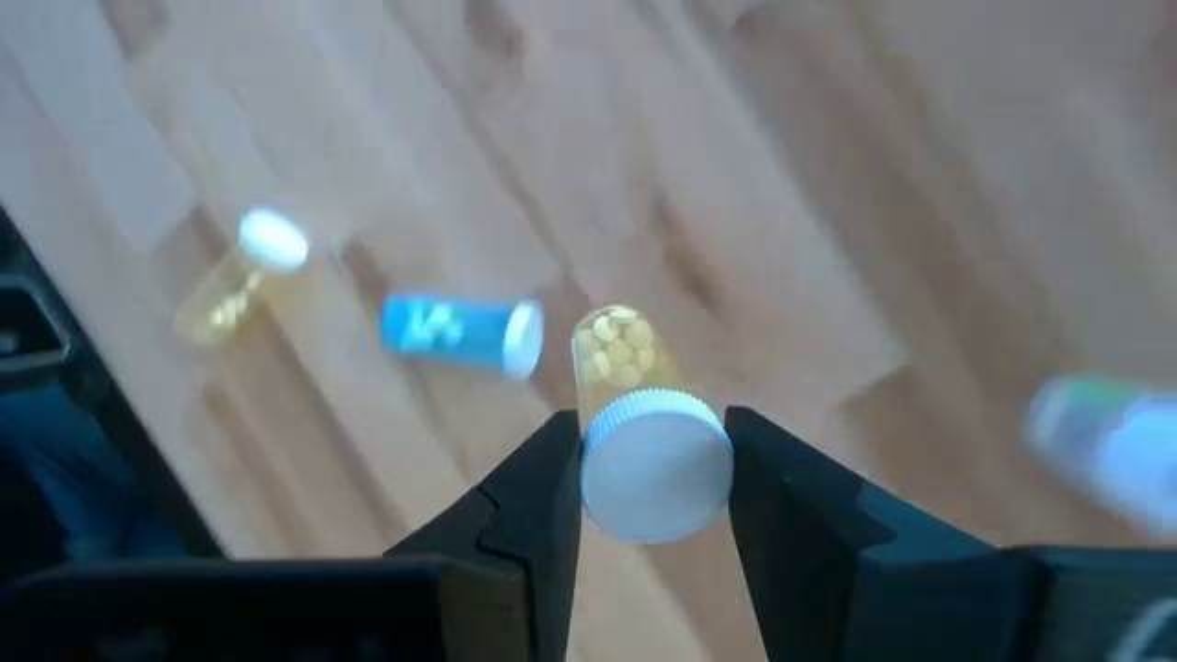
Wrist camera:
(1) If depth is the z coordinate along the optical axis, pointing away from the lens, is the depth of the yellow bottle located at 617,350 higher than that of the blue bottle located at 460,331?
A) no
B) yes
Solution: A)
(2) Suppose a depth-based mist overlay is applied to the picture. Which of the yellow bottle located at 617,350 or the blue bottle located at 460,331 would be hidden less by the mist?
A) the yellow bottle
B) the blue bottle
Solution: A)
